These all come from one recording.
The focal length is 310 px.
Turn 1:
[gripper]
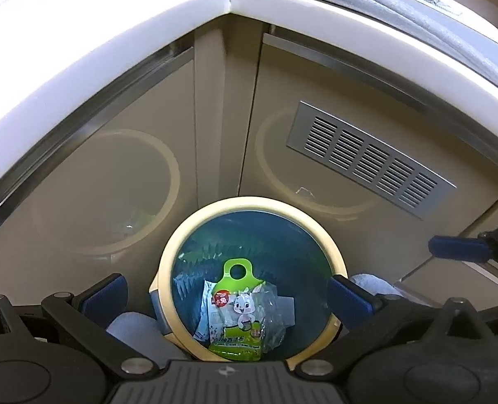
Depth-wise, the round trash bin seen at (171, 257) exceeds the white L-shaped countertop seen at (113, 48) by 24 cm.
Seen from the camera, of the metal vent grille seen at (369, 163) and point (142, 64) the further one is the metal vent grille seen at (369, 163).
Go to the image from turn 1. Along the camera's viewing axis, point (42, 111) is 15 cm out.
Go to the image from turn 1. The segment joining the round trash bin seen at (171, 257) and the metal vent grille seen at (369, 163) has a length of 30 cm.
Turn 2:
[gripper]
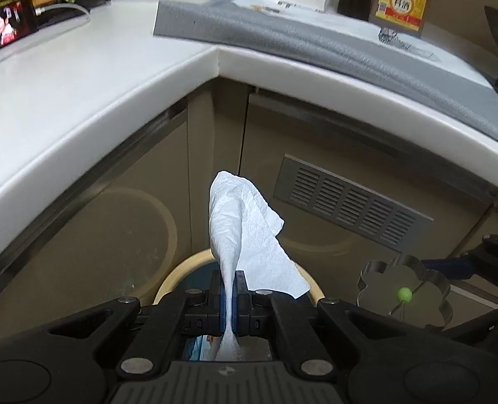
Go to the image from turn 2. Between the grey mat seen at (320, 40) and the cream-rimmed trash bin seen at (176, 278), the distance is 40 cm.
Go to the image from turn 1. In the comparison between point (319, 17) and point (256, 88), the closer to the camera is point (319, 17).
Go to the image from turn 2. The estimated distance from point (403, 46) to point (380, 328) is 53 cm.
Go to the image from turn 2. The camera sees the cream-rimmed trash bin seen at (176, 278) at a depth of 47 cm.
